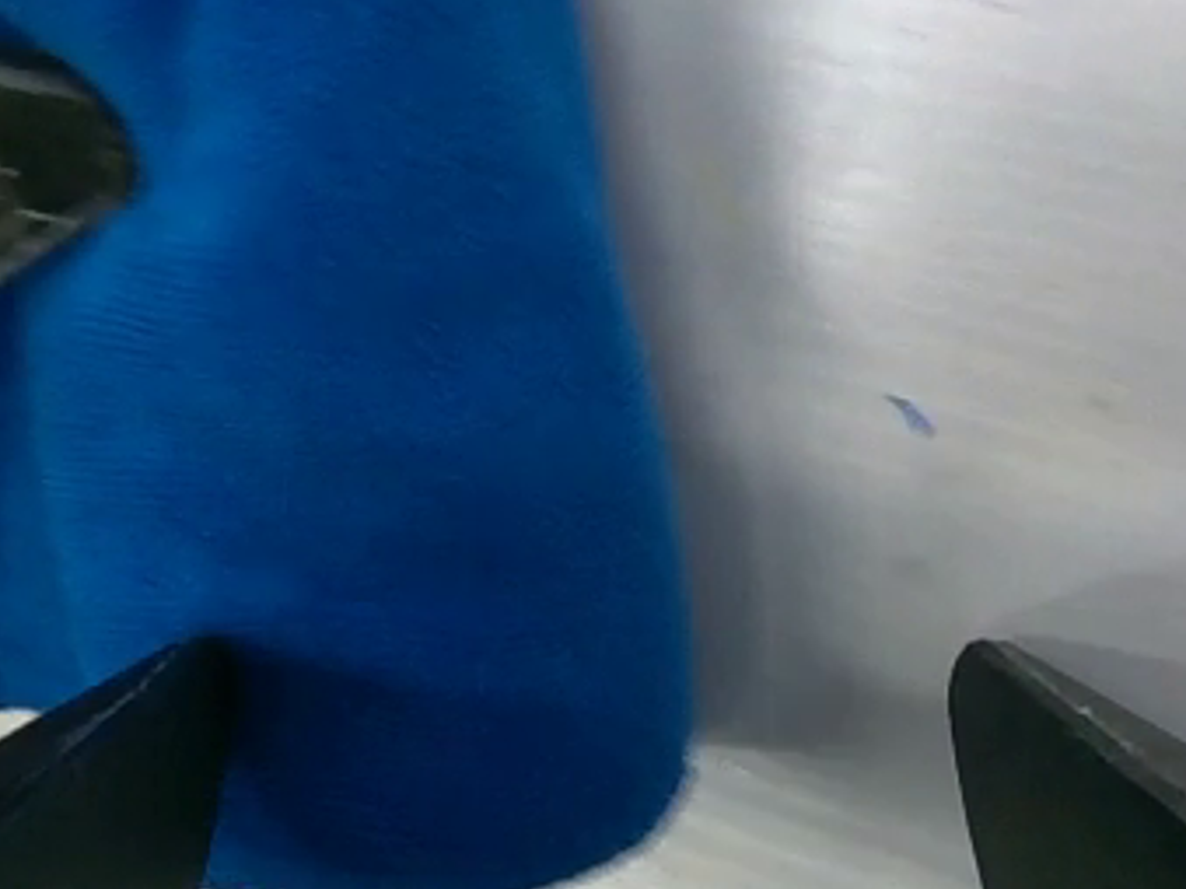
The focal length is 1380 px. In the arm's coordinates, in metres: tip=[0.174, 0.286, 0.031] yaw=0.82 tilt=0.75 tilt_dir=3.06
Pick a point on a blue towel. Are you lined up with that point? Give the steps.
Blue towel: at (320, 411)
Where the gripper would land if lowered vertically: (589, 677)
Gap right in the picture ≈ -0.022 m
Gap up in the picture ≈ 0.030 m
Picture right, in the arm's axes = (cos(yaw), sin(yaw)) = (cos(0.82), sin(0.82)) = (0.682, 0.731)
Picture up, in the arm's axes = (-sin(yaw), cos(yaw)) = (-0.731, 0.682)
Move = gap right * picture right + gap up * picture up = -0.022 * (0.682, 0.731) + 0.030 * (-0.731, 0.682) = (-0.037, 0.004) m
Goal = tip + move = (0.174, 0.286) + (-0.037, 0.004) = (0.137, 0.290) m
Distance to move = sqrt((-0.037)^2 + 0.004^2) = 0.037 m
Lined up (within 0.02 m)? 0.037 >= 0.02, so no
